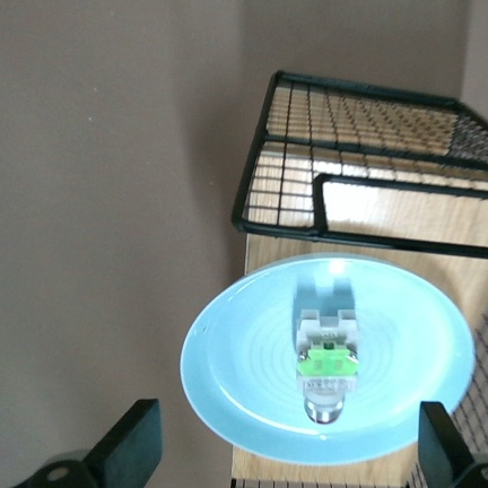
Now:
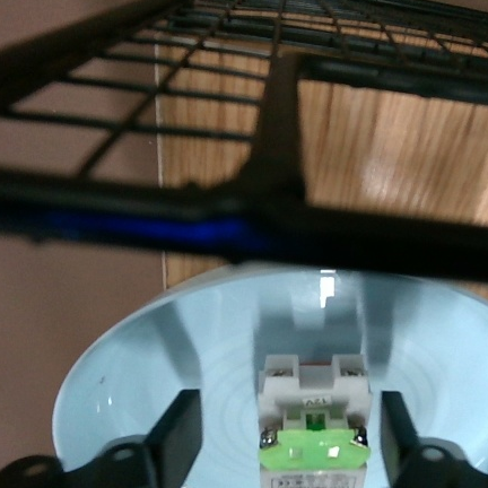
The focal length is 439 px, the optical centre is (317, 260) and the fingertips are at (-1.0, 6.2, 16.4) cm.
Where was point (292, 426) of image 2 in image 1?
[316, 347]
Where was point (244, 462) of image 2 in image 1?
[283, 389]
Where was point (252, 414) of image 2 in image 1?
[290, 350]
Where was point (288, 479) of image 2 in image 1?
[313, 382]
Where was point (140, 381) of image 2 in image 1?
[226, 330]
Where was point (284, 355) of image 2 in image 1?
[311, 309]
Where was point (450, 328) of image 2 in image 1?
[406, 297]
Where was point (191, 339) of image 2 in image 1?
[258, 303]
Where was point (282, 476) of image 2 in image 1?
[310, 379]
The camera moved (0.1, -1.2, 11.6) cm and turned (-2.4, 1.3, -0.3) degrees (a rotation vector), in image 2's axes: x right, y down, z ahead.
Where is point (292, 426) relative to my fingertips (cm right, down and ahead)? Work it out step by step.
Match in image 1: (316, 347)
Lens distortion: small
Corrected for the turn = (316, 347) rotated by (2.4, -1.3, 0.3) degrees = (306, 328)
Parallax in y = 328 - 426 = -98 px
Pixels from centre = 328 - 260 = 68 px
Depth = (focal length * move down - pixels from centre * move ahead) / parallax = (439 * (-1.2) - 68 * 11.6) / (-98) = (-526.8 - 788.8) / (-98) = -1315.6 / (-98) = 13.4 cm
Right of the camera = (x - centre x) * depth / focal length = (292 - 317) * 13.4 / 439 = -0.8 cm
Down from the camera = (y - centre y) * depth / focal length = (426 - 260) * 13.4 / 439 = 5.1 cm
Offset = (right, down, depth) - fingertips = (-0.8, 5.1, 13.4) - (-1.0, 6.2, 16.4) = (0.2, -1.1, -3.0) cm
Between the fingers? maybe
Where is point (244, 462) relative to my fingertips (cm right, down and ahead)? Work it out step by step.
Match in image 1: (283, 389)
Lens distortion: small
Corrected for the turn = (283, 389) rotated by (2.4, -1.3, 0.3) degrees = (273, 369)
Parallax in y = 369 - 462 = -93 px
Pixels from centre = 369 - 260 = 109 px
Depth = (focal length * move down - pixels from centre * move ahead) / parallax = (439 * (-1.2) - 109 * 11.6) / (-93) = (-526.8 - 1264.4) / (-93) = -1791.2 / (-93) = 19.3 cm
Right of the camera = (x - centre x) * depth / focal length = (244 - 317) * 19.3 / 439 = -3.2 cm
Down from the camera = (y - centre y) * depth / focal length = (462 - 260) * 19.3 / 439 = 8.9 cm
Offset = (right, down, depth) - fingertips = (-3.2, 8.9, 19.3) - (-1.0, 6.2, 16.4) = (-2.2, 2.7, 2.9) cm
Between the fingers? no
